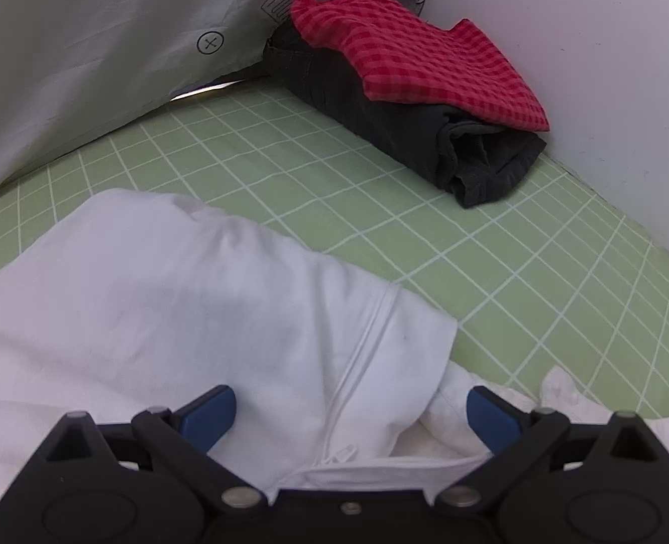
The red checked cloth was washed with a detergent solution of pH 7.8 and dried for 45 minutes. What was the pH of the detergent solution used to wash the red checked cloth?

pH 7.8

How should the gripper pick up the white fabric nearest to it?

It should pinch a raised fold gently between the jaws and lift slowly, so that the fabric does not slip or snag.

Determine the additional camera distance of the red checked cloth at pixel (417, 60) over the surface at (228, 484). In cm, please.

21.3 centimetres

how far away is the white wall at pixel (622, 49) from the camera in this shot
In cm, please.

26.6 centimetres

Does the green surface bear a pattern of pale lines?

Yes, the green surface is covered with a grid of pale lines.

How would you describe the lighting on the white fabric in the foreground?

Soft and fairly even

